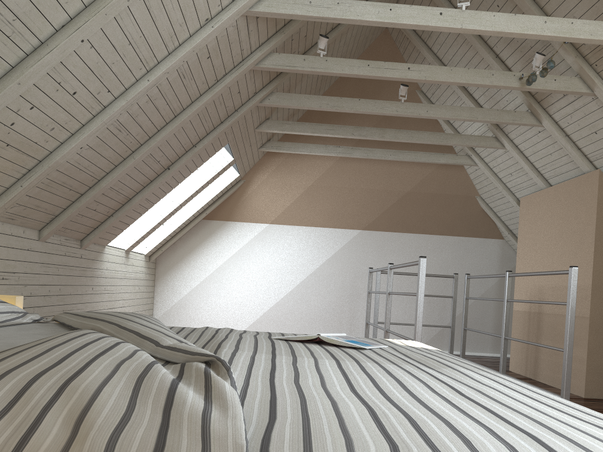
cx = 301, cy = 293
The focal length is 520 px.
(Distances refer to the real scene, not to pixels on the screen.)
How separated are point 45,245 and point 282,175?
110 inches

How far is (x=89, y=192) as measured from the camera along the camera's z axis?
9.41 feet

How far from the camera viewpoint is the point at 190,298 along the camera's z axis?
5.58m

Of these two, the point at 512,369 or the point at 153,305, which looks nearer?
the point at 512,369

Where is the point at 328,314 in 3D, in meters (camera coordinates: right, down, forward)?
(0.30, 0.23, 5.64)

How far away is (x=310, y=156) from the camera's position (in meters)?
5.13

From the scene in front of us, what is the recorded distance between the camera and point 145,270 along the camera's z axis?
5130mm

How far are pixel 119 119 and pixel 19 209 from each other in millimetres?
648

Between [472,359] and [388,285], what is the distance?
90.4 inches

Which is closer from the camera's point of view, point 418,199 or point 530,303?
point 530,303

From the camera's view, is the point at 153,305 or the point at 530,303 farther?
the point at 153,305

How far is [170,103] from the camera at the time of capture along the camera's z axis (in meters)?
2.70

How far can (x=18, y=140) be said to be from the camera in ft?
6.65

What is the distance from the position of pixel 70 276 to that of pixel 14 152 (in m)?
1.37

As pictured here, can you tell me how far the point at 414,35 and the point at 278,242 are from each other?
2401mm

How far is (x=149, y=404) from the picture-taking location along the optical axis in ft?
1.97

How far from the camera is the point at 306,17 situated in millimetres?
2399

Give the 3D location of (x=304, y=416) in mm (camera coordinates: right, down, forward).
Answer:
(3, 159, 663)

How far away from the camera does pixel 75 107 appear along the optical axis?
2.12m

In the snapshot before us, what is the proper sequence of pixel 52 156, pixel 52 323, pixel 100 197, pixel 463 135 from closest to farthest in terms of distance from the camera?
pixel 52 323
pixel 52 156
pixel 100 197
pixel 463 135

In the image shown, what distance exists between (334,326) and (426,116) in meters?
2.64

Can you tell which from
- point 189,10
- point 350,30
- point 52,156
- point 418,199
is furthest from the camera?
point 418,199

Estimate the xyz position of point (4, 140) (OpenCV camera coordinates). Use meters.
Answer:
(-1.13, -0.58, 1.96)
